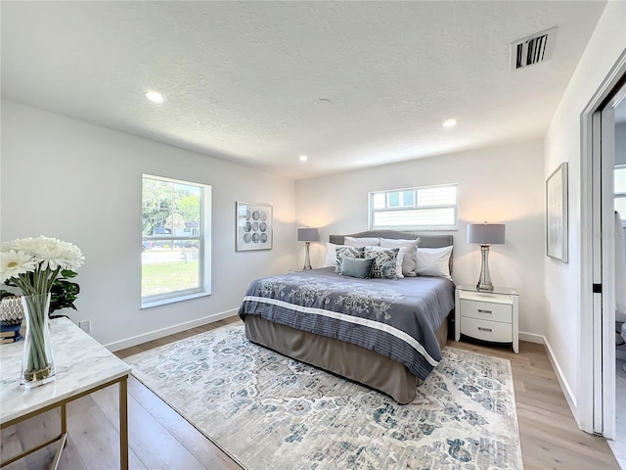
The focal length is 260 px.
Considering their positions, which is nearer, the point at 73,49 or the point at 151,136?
the point at 73,49

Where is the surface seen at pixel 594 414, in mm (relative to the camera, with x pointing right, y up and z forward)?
(1771, -1130, 1652)

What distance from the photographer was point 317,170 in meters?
4.58

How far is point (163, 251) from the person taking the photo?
347 cm

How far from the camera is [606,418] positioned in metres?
1.62

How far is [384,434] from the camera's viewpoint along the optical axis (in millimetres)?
1651

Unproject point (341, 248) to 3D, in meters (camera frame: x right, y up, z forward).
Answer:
(0.41, -0.19, 3.72)

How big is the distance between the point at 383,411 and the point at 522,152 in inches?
130

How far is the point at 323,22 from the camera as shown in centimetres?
140

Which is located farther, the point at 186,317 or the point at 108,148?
the point at 186,317

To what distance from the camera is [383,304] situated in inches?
83.1

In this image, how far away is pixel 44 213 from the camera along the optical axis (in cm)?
242

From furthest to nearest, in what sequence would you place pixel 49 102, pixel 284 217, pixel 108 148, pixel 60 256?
1. pixel 284 217
2. pixel 108 148
3. pixel 49 102
4. pixel 60 256

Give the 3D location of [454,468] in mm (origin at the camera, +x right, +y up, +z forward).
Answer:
(756, -1247, 1403)

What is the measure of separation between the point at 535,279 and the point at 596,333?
1.70m

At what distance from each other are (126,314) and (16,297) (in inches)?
61.9

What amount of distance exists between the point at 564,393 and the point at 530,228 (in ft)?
5.96

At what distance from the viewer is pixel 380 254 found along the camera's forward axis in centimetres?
333

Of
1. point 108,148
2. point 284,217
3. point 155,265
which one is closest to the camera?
point 108,148

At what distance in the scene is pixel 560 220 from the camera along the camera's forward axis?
218cm

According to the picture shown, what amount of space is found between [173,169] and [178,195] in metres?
0.38

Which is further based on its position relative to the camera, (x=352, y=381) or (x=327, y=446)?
(x=352, y=381)

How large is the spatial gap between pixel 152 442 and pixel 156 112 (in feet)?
8.46
